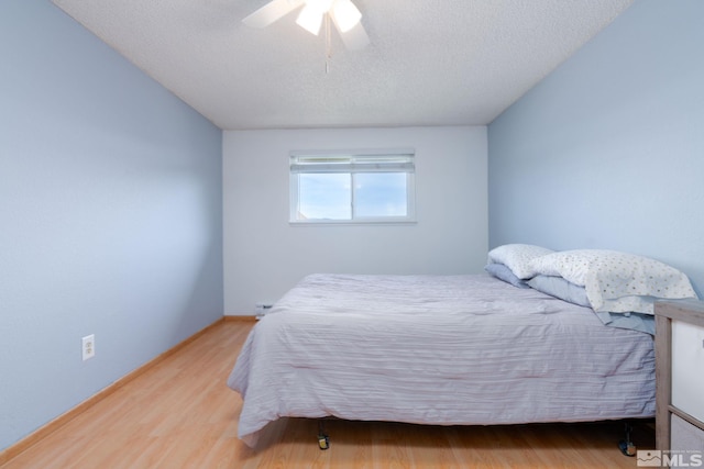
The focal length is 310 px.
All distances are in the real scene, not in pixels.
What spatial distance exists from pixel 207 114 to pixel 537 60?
2.99 m

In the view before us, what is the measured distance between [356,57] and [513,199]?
6.48ft

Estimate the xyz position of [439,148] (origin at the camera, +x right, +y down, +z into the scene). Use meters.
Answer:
(1.01, -0.99, 3.61)

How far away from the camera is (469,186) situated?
362 centimetres

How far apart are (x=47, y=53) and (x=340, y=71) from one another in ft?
5.56

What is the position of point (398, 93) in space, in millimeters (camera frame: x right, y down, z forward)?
(409, -1232, 2734)

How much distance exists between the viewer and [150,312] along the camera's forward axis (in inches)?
95.0

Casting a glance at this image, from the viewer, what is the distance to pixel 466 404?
138 cm

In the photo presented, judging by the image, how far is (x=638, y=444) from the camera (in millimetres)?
1490

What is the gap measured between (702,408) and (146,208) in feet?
10.5

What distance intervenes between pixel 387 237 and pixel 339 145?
1.21 m

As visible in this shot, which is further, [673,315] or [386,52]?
[386,52]

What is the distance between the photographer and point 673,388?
118 cm

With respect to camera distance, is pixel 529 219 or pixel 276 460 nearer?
pixel 276 460

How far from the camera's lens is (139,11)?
1.71 metres

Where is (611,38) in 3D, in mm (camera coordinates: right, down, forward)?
(1510, -1141, 1821)

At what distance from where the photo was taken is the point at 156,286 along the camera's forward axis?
250 centimetres

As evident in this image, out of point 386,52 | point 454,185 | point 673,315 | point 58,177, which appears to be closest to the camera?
point 673,315

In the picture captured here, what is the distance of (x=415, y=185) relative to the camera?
3619 millimetres

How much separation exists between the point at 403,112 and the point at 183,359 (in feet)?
9.92

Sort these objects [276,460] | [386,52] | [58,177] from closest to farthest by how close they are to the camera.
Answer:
[276,460] < [58,177] < [386,52]

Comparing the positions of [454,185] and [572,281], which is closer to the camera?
[572,281]

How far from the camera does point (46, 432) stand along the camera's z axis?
5.21 feet
